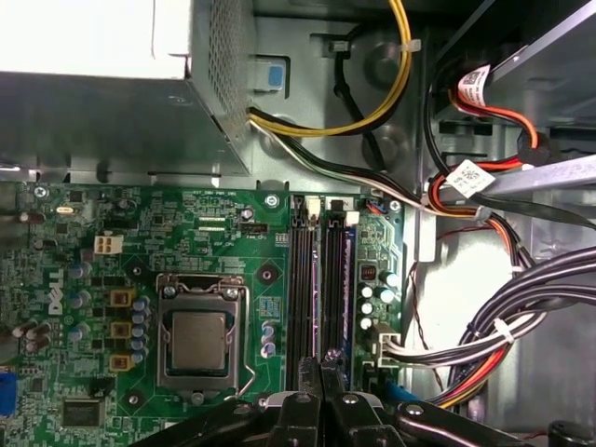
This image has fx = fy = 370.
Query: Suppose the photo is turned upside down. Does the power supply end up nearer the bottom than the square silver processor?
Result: yes
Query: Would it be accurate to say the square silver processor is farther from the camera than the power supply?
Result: yes
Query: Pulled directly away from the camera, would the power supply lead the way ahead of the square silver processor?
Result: no
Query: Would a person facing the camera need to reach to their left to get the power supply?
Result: no
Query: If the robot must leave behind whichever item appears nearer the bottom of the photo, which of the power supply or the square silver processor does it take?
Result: the power supply
